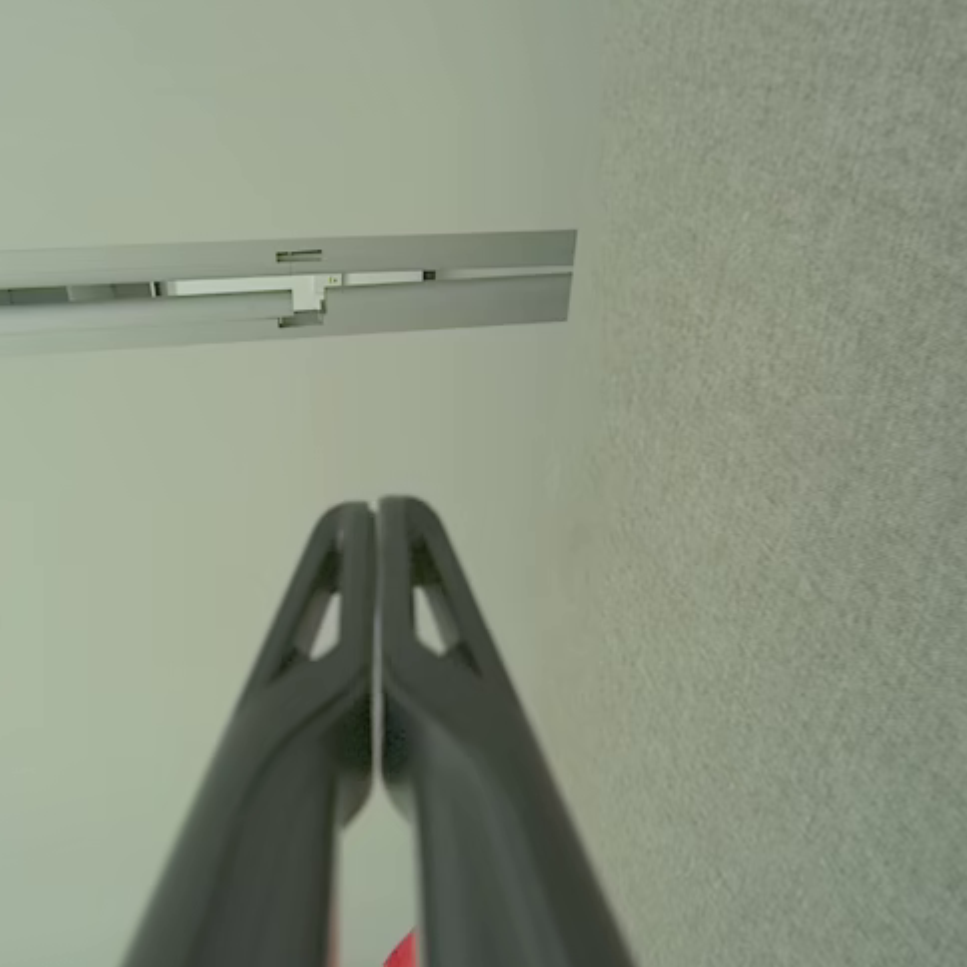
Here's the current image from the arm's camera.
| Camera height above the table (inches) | 5.3 |
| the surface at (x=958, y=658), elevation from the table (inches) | 0.0 |
